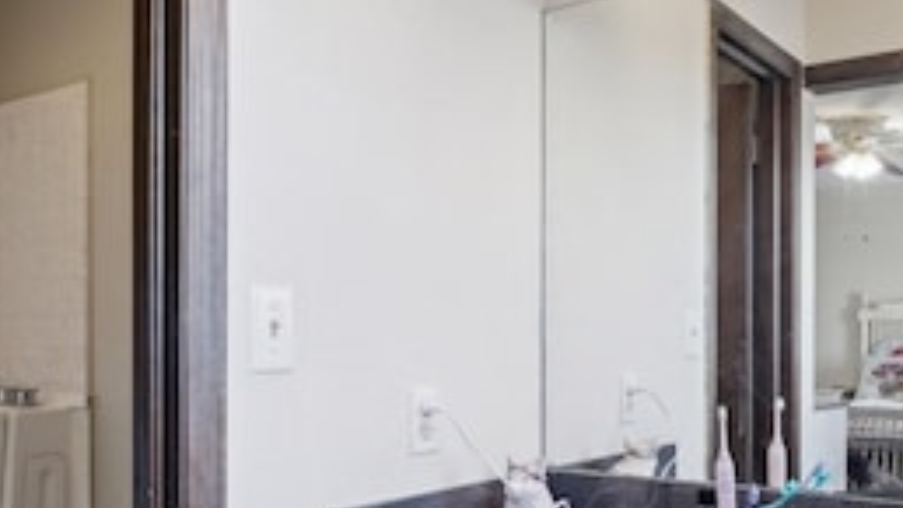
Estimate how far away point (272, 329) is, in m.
1.336
